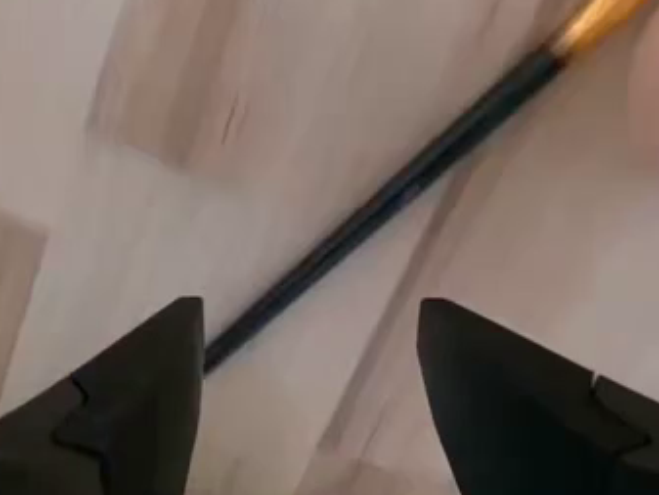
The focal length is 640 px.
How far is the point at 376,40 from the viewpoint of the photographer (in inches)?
6.00

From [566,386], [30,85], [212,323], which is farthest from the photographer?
[212,323]

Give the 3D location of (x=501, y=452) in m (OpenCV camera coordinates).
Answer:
(0.021, 0.025, 0.082)

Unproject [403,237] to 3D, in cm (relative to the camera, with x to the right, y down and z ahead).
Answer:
(1.9, -0.3, 16.8)

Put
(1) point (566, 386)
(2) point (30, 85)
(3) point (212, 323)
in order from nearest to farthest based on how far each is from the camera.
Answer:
(1) point (566, 386) → (2) point (30, 85) → (3) point (212, 323)

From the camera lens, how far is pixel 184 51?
150mm

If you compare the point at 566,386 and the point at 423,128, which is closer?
the point at 566,386

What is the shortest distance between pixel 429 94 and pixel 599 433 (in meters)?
0.107

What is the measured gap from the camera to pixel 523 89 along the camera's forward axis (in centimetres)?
15.6

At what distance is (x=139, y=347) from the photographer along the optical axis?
83 millimetres

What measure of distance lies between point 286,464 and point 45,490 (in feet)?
0.484

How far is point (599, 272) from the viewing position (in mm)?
174

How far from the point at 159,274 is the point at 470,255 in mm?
82

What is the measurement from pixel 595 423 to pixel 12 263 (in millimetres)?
149

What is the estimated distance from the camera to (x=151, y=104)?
0.503 ft

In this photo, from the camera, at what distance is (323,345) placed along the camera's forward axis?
17.6cm

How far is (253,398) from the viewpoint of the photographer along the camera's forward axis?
180 mm

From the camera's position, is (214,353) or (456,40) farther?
(214,353)

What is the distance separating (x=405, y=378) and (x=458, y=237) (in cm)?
4.2

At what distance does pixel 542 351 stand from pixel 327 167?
8.7cm

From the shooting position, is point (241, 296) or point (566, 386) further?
point (241, 296)

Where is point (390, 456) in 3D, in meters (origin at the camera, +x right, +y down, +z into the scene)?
(0.017, 0.060, 0.188)

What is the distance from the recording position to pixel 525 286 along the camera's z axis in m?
0.174
